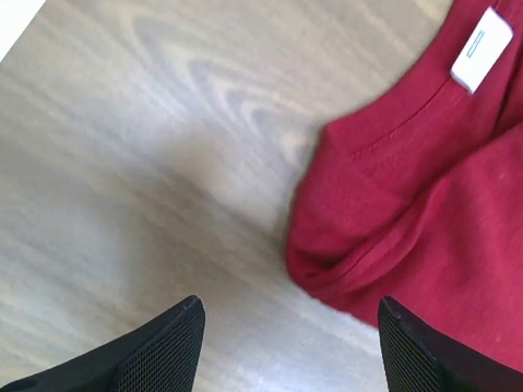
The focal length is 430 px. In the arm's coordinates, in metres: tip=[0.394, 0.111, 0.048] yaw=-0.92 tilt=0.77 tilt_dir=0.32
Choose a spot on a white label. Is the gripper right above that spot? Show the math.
White label: pixel (482, 49)
Spot straight below the gripper: (268, 285)
Error right in the image ≈ 0.091 m
Error up in the image ≈ 0.097 m
Image right, in the arm's axes = (cos(yaw), sin(yaw)) = (cos(-0.92), sin(-0.92)) = (0.606, -0.796)
Image up, in the arm's axes = (-sin(yaw), cos(yaw)) = (0.796, 0.606)
Move = error right × image right + error up × image up = 0.091 × (0.606, -0.796) + 0.097 × (0.796, 0.606) = (0.132, -0.014) m
Goal = tip + move = (0.394, 0.111) + (0.132, -0.014) = (0.526, 0.097) m
Distance to move = √(0.132² + (-0.014)²) = 0.133 m
Lined up (within 0.02 m)? 0.133 ≥ 0.02, so no
